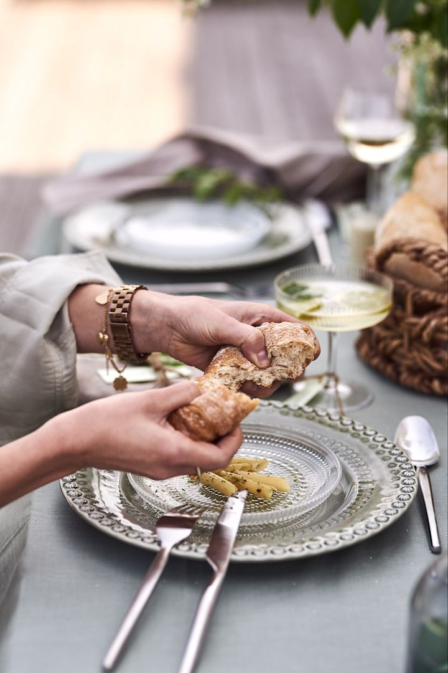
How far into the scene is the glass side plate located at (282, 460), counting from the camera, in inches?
40.5 in
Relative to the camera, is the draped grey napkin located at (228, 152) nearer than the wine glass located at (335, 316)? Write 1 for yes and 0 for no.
0
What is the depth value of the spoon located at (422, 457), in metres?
1.047 m
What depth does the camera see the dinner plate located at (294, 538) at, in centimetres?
91.5 cm
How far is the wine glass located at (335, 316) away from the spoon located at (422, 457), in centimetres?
16.4 cm
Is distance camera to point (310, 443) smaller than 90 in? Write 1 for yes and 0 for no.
1
